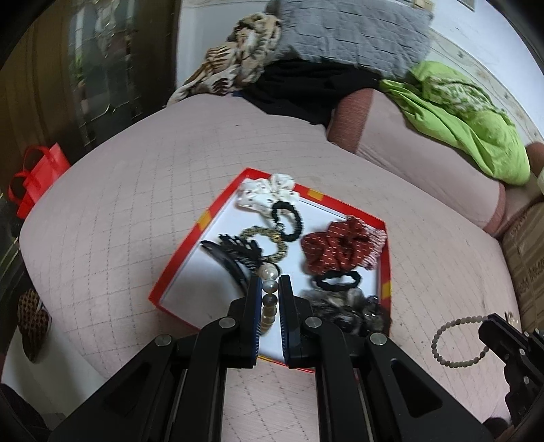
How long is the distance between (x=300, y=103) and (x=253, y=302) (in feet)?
2.255

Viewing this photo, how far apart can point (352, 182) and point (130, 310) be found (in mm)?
477

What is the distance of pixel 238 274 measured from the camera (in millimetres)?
219

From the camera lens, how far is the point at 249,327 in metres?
0.079

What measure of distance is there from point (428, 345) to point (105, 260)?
1.602ft

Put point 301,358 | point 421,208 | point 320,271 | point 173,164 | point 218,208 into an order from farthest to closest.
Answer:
1. point 421,208
2. point 173,164
3. point 218,208
4. point 320,271
5. point 301,358

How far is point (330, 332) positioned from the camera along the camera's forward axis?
0.072m

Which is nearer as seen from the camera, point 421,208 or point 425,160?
point 421,208

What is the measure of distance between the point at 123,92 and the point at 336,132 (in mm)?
920

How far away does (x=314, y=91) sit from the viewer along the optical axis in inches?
21.85

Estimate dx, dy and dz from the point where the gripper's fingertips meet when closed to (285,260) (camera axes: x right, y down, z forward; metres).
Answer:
(0.019, 0.009, 0.136)

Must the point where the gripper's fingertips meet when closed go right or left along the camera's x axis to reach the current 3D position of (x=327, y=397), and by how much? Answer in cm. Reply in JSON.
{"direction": "right", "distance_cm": 1.7}

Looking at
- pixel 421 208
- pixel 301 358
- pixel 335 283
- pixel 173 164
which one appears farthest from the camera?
pixel 421 208

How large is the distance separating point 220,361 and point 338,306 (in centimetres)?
16.5

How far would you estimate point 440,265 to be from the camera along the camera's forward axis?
0.330 m

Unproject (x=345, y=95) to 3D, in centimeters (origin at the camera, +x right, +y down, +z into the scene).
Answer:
(24.0, -41.9, 53.8)

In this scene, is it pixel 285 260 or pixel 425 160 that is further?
pixel 425 160

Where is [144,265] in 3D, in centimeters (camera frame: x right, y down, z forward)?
(-16.0, 4.8, 22.8)

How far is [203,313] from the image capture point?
20.5 cm

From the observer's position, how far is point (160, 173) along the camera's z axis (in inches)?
13.72

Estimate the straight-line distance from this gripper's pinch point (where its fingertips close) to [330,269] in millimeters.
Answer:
135

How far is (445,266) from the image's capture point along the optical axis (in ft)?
1.082

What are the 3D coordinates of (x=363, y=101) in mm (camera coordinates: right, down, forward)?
(288, -392, 516)

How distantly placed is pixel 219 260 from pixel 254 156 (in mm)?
267

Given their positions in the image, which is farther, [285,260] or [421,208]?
[421,208]

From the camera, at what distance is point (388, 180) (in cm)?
50.2

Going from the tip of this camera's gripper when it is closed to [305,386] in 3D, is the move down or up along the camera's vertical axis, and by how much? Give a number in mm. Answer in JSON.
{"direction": "down", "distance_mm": 132}
